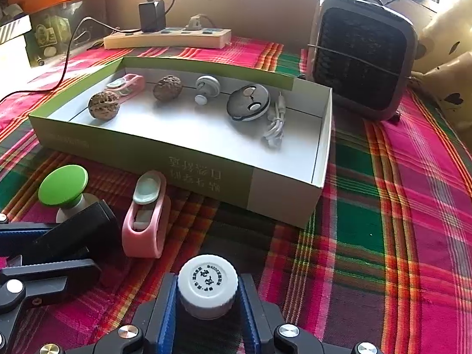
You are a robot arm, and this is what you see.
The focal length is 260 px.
[request] Do you know how wide the white bottle cap is? Measure in mm.
[reply] 26 millimeters
